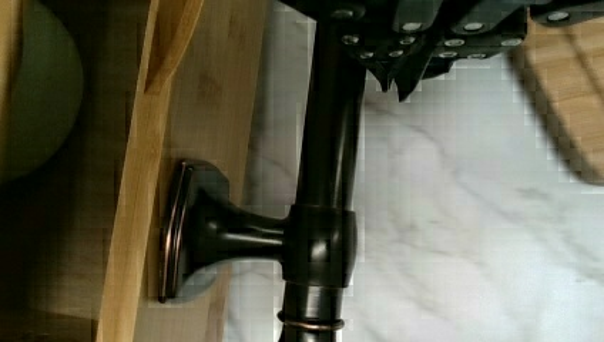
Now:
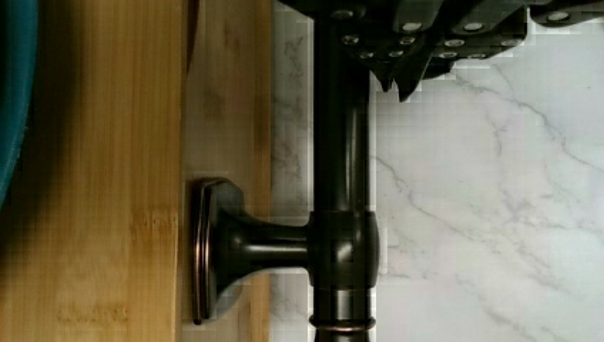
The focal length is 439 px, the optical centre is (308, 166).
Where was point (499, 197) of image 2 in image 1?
[386, 216]
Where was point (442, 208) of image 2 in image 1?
hidden
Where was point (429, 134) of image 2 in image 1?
hidden
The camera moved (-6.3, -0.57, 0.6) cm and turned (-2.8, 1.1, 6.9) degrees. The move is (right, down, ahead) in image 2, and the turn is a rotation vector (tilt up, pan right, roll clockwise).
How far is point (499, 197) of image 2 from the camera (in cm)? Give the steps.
Same point in image 1: (386, 216)
Lens distortion: small
With the camera's turn undone = (386, 216) rotated by (2.8, -1.1, -6.9) degrees = (381, 185)
Parallax in x = 381 - 499 = -118 px
Pixels from centre = 381 - 308 = 73 px
Depth = (focal length × move right - pixels from centre × move ahead) / parallax = (439 × (-6.3) - 73 × 0.6) / (-118) = (-2765.7 - 43.8) / (-118) = -2809.5 / (-118) = 23.8 cm
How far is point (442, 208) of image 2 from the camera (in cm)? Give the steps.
Same point in image 1: hidden, so can't triangulate
Depth by eye ≈ 24.4 cm
